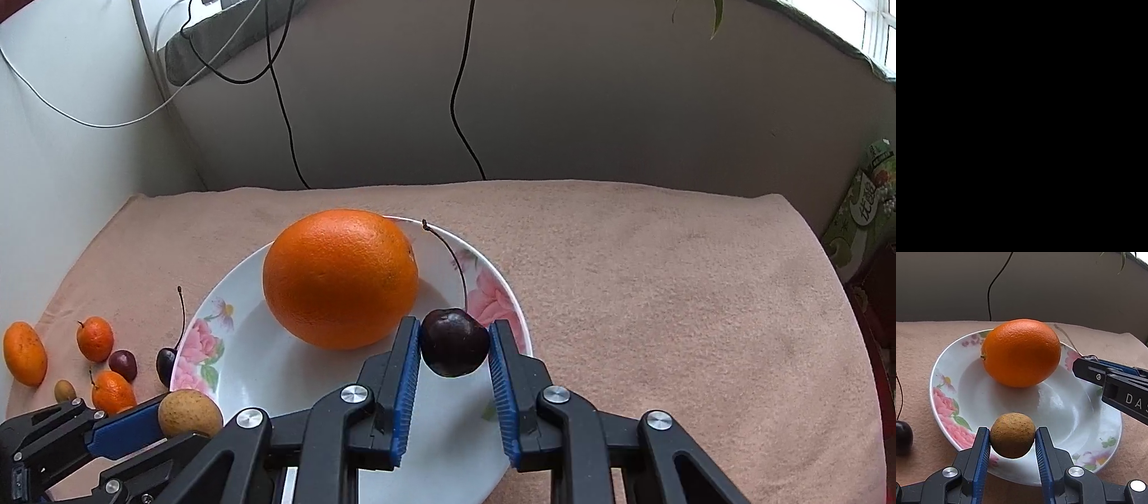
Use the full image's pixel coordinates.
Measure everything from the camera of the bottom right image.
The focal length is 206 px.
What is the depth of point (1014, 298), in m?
0.428
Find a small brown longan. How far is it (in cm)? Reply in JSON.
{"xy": [1012, 435], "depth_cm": 11.0}
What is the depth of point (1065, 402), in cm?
21.2
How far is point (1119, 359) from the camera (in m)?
0.321
